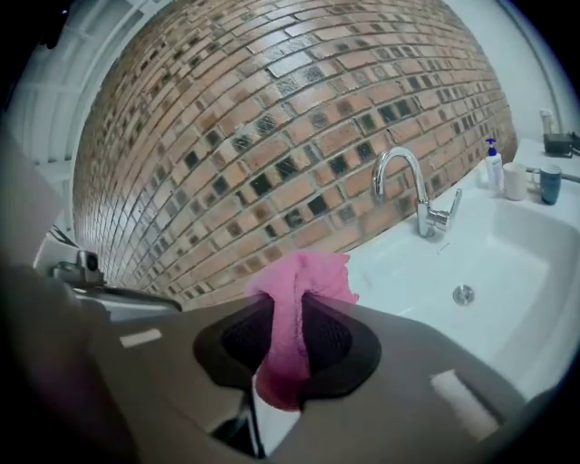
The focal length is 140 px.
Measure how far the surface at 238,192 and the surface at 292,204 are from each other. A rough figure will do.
approx 0.14 m
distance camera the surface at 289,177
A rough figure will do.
Maybe 0.32 m.
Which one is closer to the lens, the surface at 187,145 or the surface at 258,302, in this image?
the surface at 258,302
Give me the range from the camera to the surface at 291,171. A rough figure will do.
Maybe 0.32 m.
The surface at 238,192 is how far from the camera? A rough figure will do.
I'd say 0.34 m.
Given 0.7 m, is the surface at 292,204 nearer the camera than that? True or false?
True.
